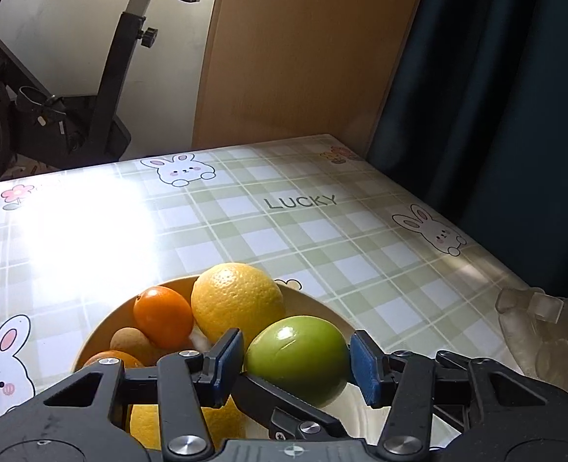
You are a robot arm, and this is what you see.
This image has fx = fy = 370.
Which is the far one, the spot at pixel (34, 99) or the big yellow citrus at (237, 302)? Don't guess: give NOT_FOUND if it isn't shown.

the spot at pixel (34, 99)

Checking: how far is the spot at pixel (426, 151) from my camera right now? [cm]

about 56.2 centimeters

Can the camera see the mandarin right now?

yes

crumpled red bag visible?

no

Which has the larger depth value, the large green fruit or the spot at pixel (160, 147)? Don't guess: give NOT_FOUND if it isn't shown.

the spot at pixel (160, 147)

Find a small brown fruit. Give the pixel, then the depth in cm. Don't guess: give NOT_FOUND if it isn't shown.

(128, 343), 19.2 centimeters

